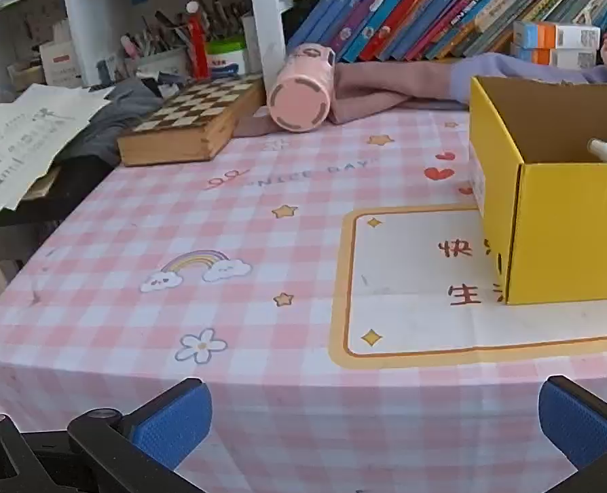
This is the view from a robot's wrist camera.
more remote of pixel [503, 75] and pixel [76, 237] - Pixel [503, 75].
pixel [364, 431] depth from viewpoint - 340 mm.
distance from camera to pixel [426, 472] - 355 mm.
pixel [3, 60] distance from viewpoint - 1126 mm.
farther object (pixel [15, 113] | pixel [21, 451]) - Pixel [15, 113].
